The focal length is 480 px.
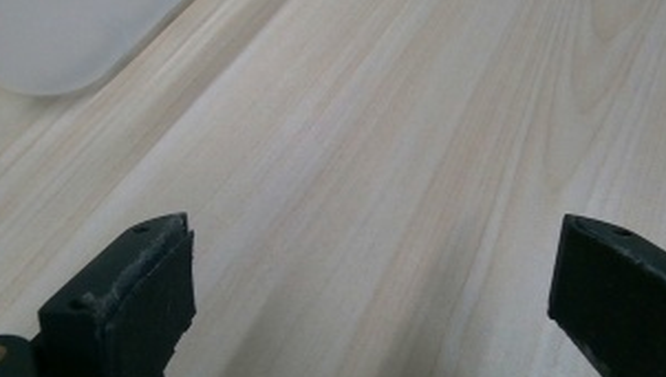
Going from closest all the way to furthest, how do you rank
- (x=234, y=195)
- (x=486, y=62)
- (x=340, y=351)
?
1. (x=340, y=351)
2. (x=234, y=195)
3. (x=486, y=62)

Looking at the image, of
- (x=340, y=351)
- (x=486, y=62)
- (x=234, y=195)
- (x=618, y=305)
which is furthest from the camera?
(x=486, y=62)

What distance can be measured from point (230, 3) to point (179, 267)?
0.140 m

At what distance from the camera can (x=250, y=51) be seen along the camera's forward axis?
18.0cm

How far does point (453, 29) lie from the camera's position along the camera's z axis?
0.641ft

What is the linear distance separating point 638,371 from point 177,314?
7.6 centimetres

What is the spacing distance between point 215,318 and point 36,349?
67mm

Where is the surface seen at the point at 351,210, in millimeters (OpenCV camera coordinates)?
(6, 7, 149)

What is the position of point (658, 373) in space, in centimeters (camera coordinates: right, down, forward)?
(4.8, 2.7, 6.9)

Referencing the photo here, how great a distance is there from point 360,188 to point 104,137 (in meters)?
0.084

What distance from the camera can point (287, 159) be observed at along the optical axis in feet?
0.515

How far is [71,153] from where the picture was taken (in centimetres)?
15.1

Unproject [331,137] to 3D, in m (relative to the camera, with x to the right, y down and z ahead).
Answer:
(0.000, -0.017, 0.163)

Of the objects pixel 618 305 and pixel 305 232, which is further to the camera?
pixel 305 232

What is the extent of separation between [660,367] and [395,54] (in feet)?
0.467

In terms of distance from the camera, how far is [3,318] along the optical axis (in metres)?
0.124

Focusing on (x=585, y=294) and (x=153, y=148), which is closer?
(x=585, y=294)

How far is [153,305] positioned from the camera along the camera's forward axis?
0.074 m

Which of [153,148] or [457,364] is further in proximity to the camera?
[153,148]

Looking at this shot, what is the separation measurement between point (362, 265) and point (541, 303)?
0.053m

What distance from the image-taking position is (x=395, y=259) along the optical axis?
5.60 inches

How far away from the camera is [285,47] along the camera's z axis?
18.3 centimetres

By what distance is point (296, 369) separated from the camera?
0.124 metres
